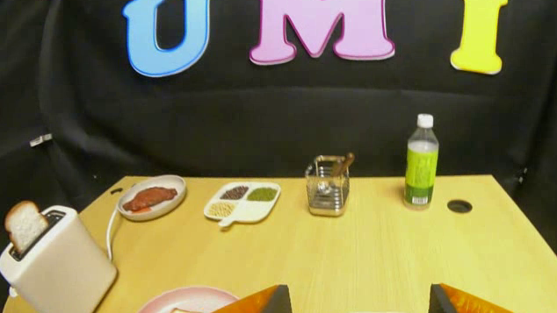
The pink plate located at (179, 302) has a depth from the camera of thirty-five centimetres.
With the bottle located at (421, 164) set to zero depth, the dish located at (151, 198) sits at twenty-two centimetres.
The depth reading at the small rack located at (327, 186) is fifty-four centimetres.
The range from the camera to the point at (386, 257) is forty-one centimetres.
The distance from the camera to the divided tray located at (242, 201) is sixty-four centimetres.
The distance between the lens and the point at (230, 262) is forty-six centimetres.
